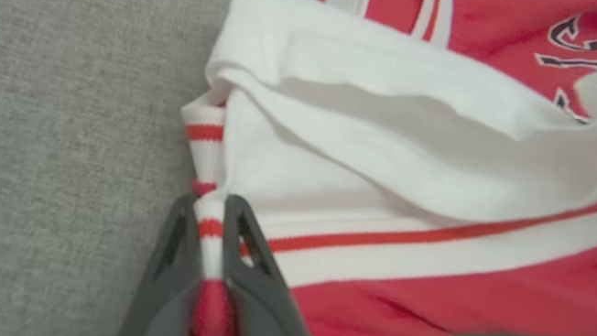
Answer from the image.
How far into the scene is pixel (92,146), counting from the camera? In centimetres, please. The depth is 10.6 centimetres.
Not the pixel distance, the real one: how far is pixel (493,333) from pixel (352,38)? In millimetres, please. 90 millimetres or so.
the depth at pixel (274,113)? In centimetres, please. I'd estimate 11.5 centimetres.
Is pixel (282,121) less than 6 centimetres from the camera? no
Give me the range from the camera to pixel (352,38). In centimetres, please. Roughly 12.7 centimetres from the viewpoint.
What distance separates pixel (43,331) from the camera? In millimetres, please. Around 84 millimetres.
